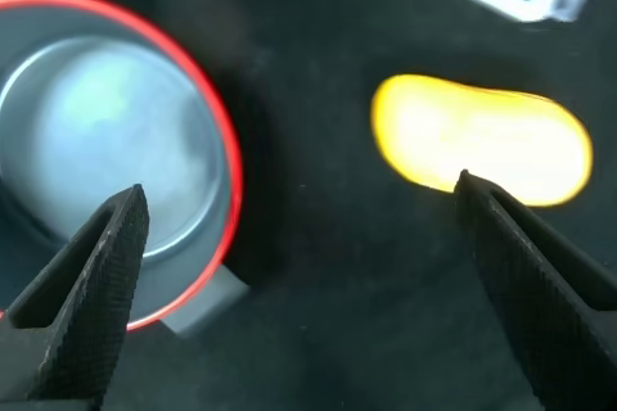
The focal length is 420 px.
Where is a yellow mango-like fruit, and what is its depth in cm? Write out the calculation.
Location: (450, 126)
Edges: (373, 123), (591, 159)
Size in pixels = sqrt((591 - 373)^2 + (159 - 123)^2) = 221 px
Actual size: about 11.6 cm
Depth = focal length * actual size / size in pixels = 420 * 11.6 / 221 = 22.0 cm
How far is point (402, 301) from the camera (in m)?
0.272
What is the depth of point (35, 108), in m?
0.225
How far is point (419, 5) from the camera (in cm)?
22.3
